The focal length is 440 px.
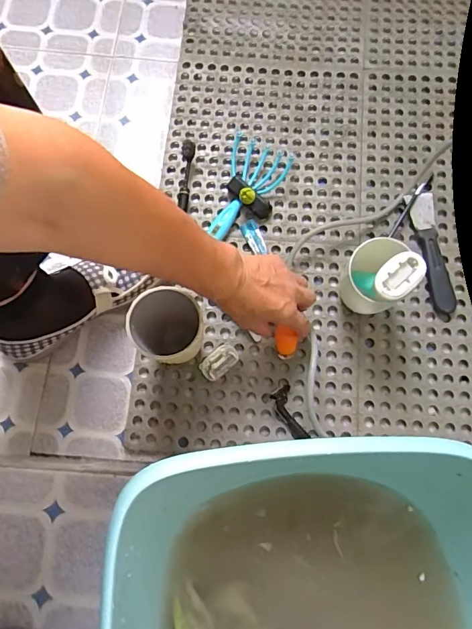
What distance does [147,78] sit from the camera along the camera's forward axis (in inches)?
27.07

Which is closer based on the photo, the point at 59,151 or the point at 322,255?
the point at 59,151

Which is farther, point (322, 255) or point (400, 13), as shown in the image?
point (400, 13)

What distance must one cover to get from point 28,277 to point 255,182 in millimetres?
335

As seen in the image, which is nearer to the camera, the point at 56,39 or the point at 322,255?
the point at 322,255

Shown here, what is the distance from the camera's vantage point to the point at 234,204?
0.613 m

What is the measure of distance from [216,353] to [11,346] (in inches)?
9.54

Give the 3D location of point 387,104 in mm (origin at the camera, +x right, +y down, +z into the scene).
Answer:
(228, -316, 664)

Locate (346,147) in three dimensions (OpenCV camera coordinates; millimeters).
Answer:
(163, -245, 647)

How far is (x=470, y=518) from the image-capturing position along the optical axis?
366 millimetres

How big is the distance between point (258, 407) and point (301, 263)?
0.203m

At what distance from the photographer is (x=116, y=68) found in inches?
27.24

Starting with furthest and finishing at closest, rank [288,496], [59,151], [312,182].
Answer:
[312,182]
[288,496]
[59,151]

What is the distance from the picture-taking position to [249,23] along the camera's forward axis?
27.69 inches

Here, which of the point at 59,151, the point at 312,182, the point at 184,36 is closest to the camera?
the point at 59,151

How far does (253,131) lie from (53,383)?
0.456 meters

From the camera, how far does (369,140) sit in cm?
64.9

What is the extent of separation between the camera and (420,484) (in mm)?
388

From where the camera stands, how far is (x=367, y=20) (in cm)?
71.1

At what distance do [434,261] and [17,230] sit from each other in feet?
1.681

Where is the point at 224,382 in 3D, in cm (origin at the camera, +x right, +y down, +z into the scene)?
(-1.4, 8.7, 56.7)

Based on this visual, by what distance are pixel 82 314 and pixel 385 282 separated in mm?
351

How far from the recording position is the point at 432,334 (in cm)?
57.7
